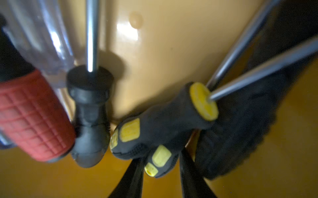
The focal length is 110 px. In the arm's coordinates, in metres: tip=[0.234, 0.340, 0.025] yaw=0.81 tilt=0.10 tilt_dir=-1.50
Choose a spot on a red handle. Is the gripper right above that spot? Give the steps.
Red handle: at (32, 116)
Spot straight below the gripper: (159, 158)
Offset right in the image ≈ -0.058 m
Offset up in the image ≈ 0.057 m
Image right, in the arm's axes = (cos(yaw), sin(yaw)) = (cos(0.81), sin(0.81)) = (0.689, 0.724)
Image up, in the arm's axes = (-sin(yaw), cos(yaw)) = (-0.724, 0.689)
Move = offset right · image right + offset up · image up = -0.058 · (0.689, 0.724) + 0.057 · (-0.724, 0.689) = (-0.081, -0.003) m
New position = tip + move = (0.234, 0.340) + (-0.081, -0.003) = (0.153, 0.337) m
Length of the move = √((-0.081)² + (-0.003)²) = 0.081 m
Lined up (within 0.02 m)? 0.081 ≥ 0.02, so no
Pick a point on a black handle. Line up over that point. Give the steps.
Black handle: at (89, 111)
Spot straight below the gripper: (159, 158)
Offset right in the image ≈ -0.042 m
Offset up in the image ≈ 0.050 m
Image right, in the arm's axes = (cos(yaw), sin(yaw)) = (cos(0.81), sin(0.81)) = (0.689, 0.724)
Image up, in the arm's axes = (-sin(yaw), cos(yaw)) = (-0.724, 0.689)
Move = offset right · image right + offset up · image up = -0.042 · (0.689, 0.724) + 0.050 · (-0.724, 0.689) = (-0.065, 0.004) m
New position = tip + move = (0.234, 0.340) + (-0.065, 0.004) = (0.169, 0.344) m
Length of the move = √((-0.065)² + 0.004²) = 0.065 m
Lined up to begin with (within 0.02 m)? 0.065 ≥ 0.02, so no
